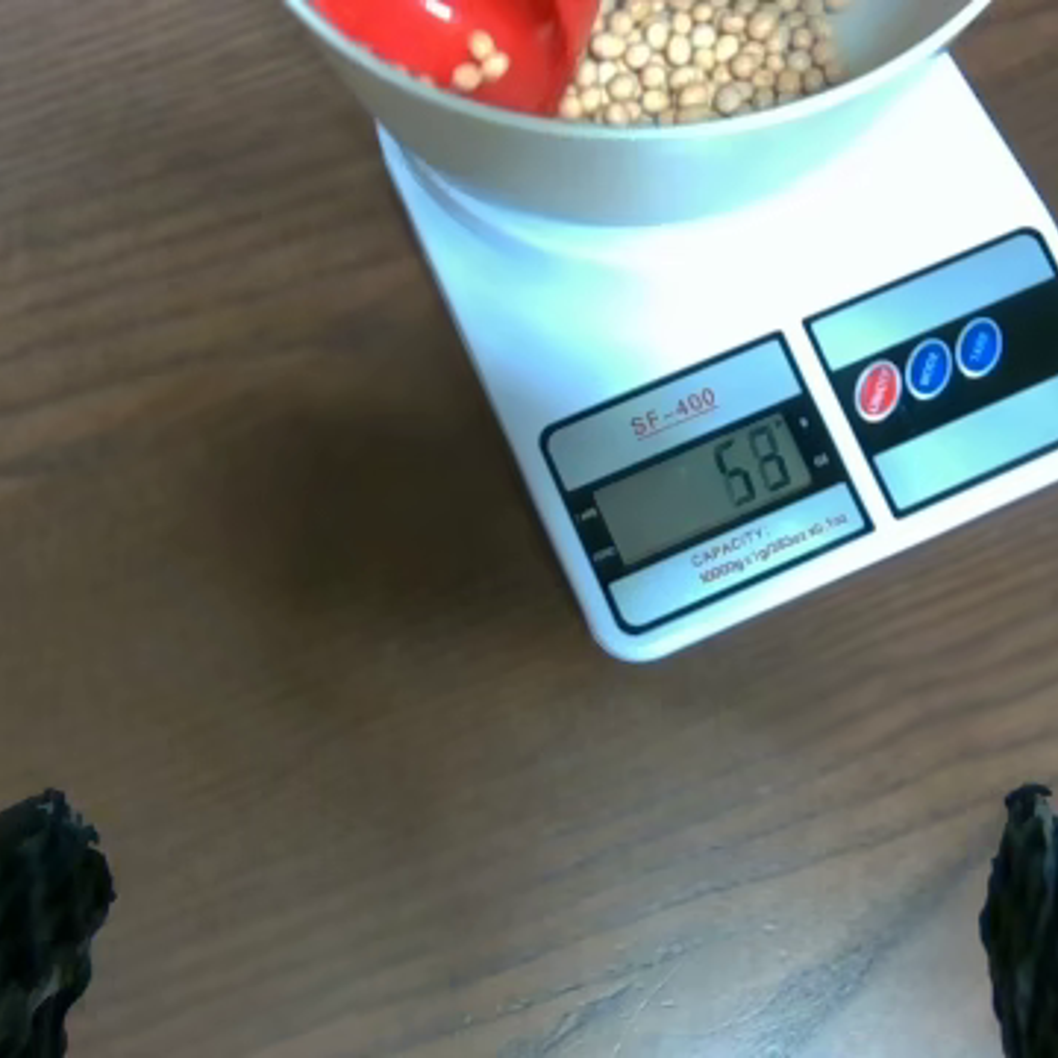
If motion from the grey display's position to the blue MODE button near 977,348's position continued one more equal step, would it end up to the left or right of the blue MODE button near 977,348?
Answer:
right
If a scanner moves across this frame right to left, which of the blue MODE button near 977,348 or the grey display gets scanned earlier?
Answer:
the blue MODE button
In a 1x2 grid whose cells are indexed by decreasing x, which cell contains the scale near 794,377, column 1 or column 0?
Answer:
column 0
